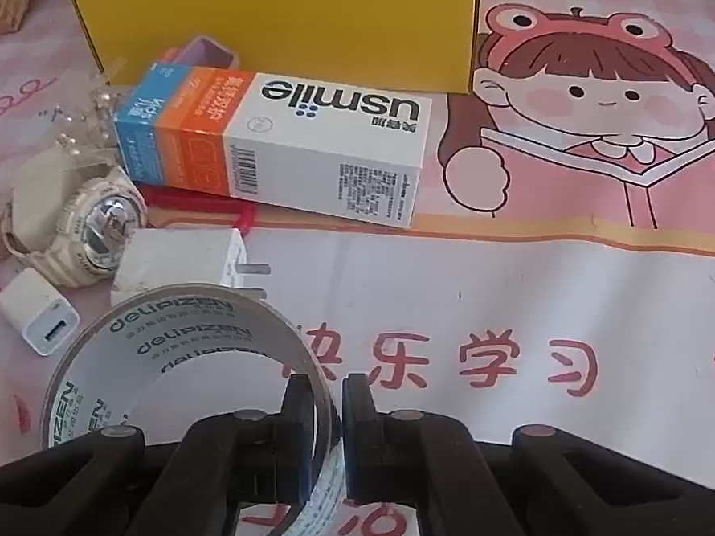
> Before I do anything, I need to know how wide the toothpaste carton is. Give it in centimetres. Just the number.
6.3
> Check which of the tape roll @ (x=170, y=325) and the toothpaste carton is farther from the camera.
toothpaste carton
